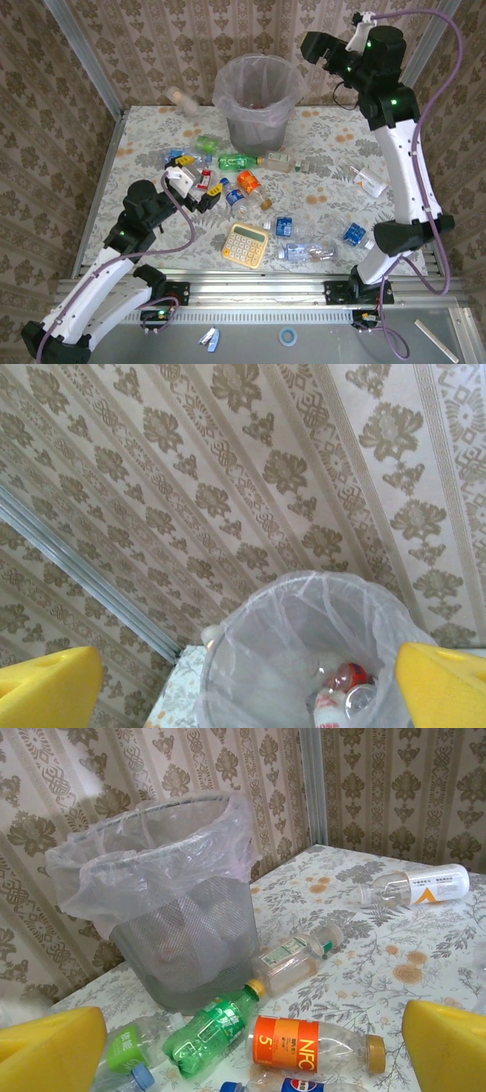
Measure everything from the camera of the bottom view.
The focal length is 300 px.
Q1. Robot, how far forward along the gripper's axis is the green bottle seen at (x=209, y=1028) from your fingertips? Answer in centimetres.
A1. 20.9 cm

Q2. In the left-right direction, how far is the green bottle seen at (x=209, y=1028) from the fingers? Answer in centimetres.
A2. 5.0 cm to the left

Q3. wrist camera: gripper needs up or down to point at the orange NFC bottle seen at (x=315, y=1047)?
A3. down

Q4. how far left-right is the orange NFC bottle seen at (x=315, y=1047) relative to the hand
Answer in centimetres.
A4. 7.7 cm to the right

Q5. Where does the green bottle seen at (x=209, y=1028) lie vertically with respect to the gripper's line of approach, according to the wrist camera? Answer in centimetres.
A5. 23.3 cm down

Q6. How far forward must the end effector still travel before its fingertips come level with the orange NFC bottle seen at (x=315, y=1047)? Answer in centimetres.
A6. 16.2 cm

